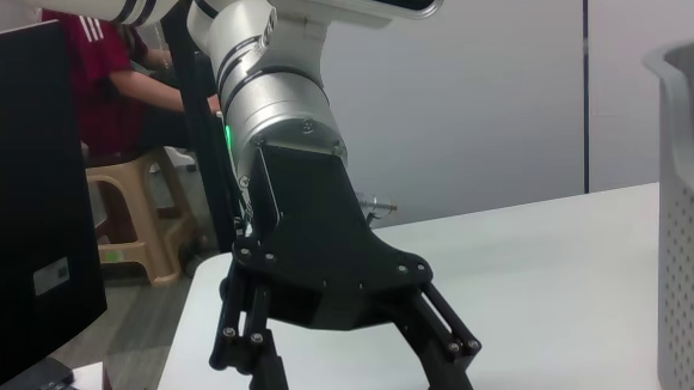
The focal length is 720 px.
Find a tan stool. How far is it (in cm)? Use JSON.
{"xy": [139, 227], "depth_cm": 235.2}
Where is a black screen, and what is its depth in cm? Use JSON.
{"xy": [1, 211], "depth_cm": 73.1}
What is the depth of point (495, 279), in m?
0.582
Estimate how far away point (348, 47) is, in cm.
73.9
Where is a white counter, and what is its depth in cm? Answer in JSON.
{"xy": [551, 378], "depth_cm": 45.6}
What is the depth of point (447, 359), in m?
0.332
